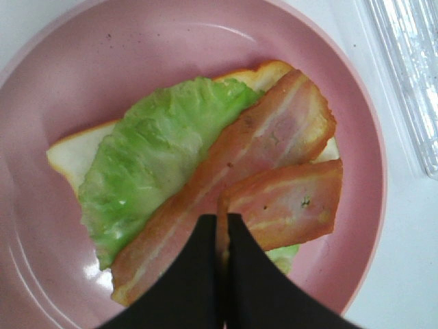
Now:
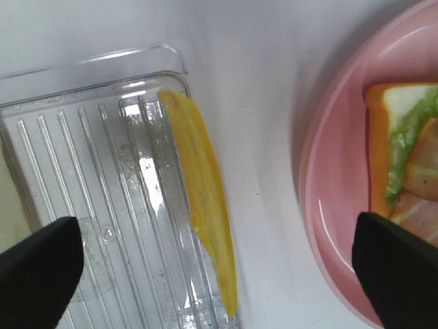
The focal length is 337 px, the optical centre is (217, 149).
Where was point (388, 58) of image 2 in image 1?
[63, 105]
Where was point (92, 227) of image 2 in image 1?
out of view
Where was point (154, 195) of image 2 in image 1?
out of view
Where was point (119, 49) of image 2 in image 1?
out of view
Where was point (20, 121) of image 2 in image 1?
out of view
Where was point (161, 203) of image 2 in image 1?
out of view
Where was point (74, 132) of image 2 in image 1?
out of view
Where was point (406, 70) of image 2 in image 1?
[95, 111]
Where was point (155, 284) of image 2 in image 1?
out of view
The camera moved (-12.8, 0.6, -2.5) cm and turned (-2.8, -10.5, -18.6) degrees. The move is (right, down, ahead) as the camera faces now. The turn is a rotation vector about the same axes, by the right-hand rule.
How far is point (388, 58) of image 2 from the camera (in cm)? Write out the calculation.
In image 1: (63, 105)
Lens distortion: small
With the camera's turn undone = (63, 105) rotated by (2.8, 10.5, 18.6) degrees = (153, 56)
Parallax in x = 153 - 388 = -235 px
Pixels from centre = 153 - 217 = -64 px
Depth = (focal length * move right - pixels from centre * move ahead) / parallax = (337 * (-12.8) - (-64) * (-2.5)) / (-235) = (-4313.6 - 160) / (-235) = -4473.6 / (-235) = 19.0 cm
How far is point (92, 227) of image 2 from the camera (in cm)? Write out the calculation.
In image 1: out of view, so can't triangulate
Estimated depth ≈ 20.4 cm
